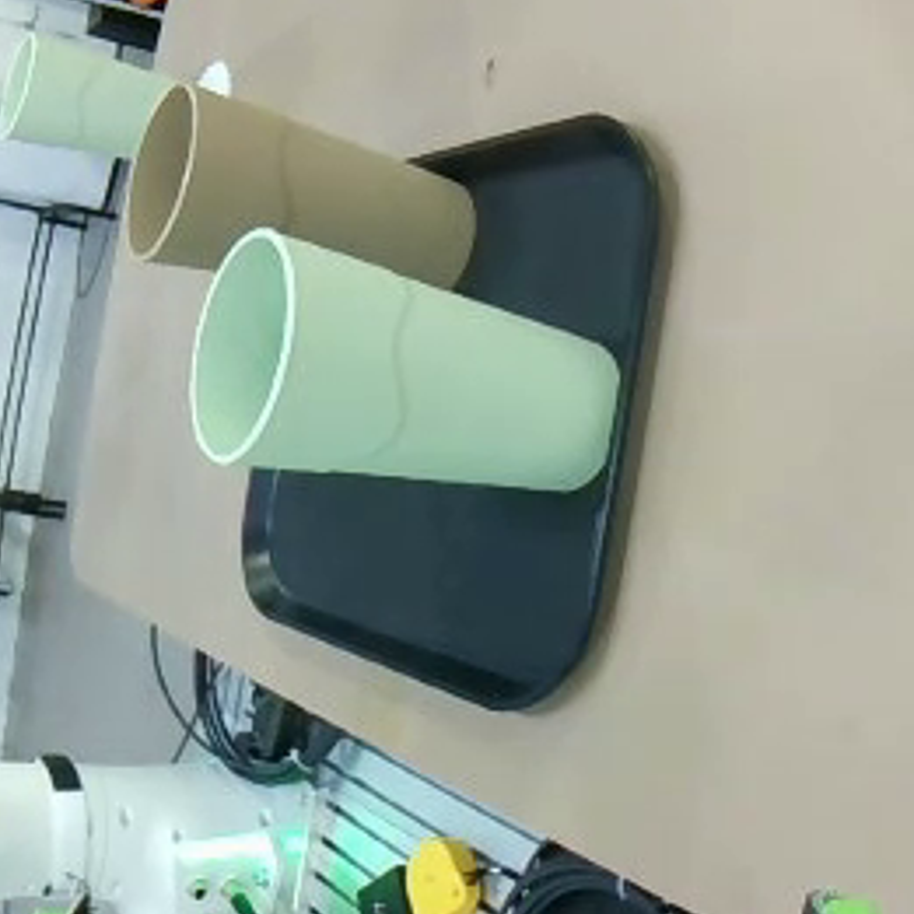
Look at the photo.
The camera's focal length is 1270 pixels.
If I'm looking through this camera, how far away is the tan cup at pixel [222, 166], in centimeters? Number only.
53.1

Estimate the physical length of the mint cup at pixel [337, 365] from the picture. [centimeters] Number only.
17.2

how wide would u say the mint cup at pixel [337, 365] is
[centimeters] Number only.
7.3

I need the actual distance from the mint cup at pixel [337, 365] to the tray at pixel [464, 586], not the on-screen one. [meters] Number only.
0.193

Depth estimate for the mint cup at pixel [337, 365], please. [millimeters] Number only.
429

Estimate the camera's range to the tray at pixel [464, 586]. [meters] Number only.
0.600

